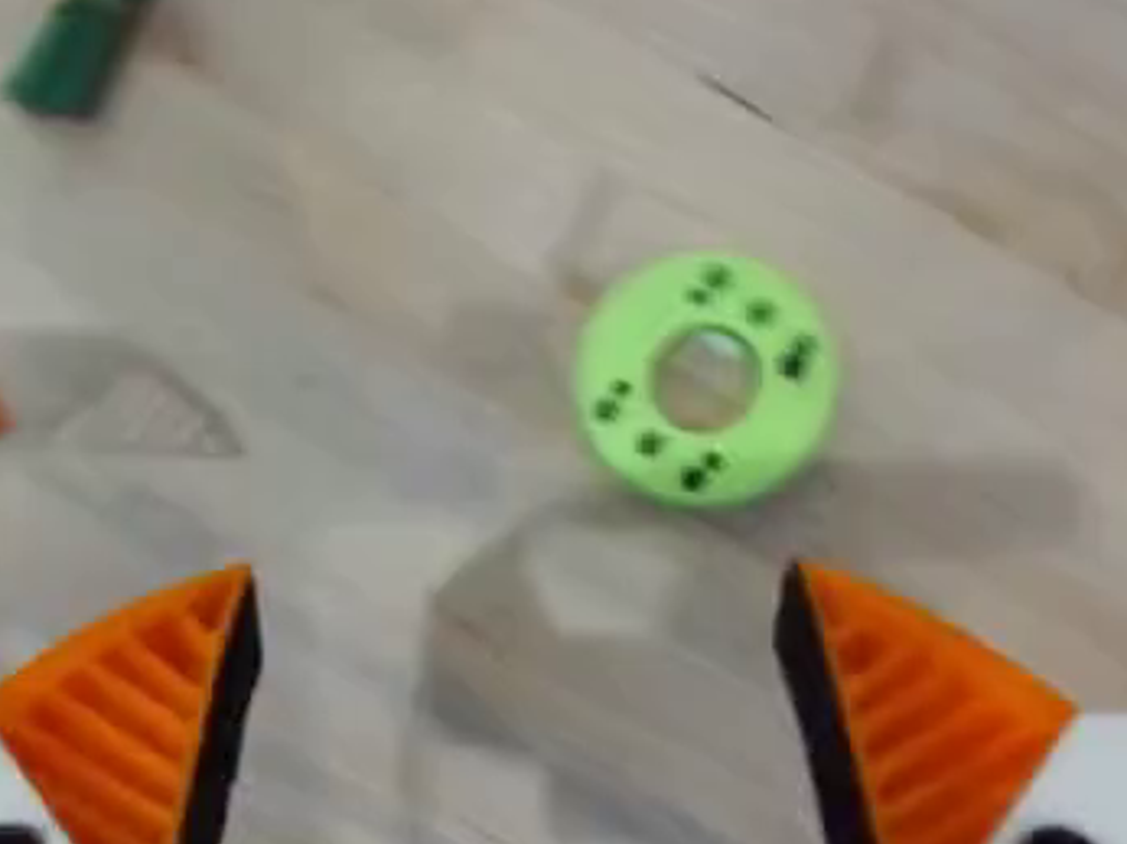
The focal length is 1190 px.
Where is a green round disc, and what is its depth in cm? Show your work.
Pixel: (721, 294)
Endpoints: (577, 358), (834, 401)
Apparent size = √((834 − 577)² + (401 − 358)²) = 261 px
Physical size ≈ 8.8 cm
Depth = focal length × physical size ÷ apparent size = 1190 × 8.8 ÷ 261 = 40.1 cm
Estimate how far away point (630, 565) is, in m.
0.431
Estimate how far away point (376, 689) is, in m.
0.440
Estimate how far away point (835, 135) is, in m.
0.421
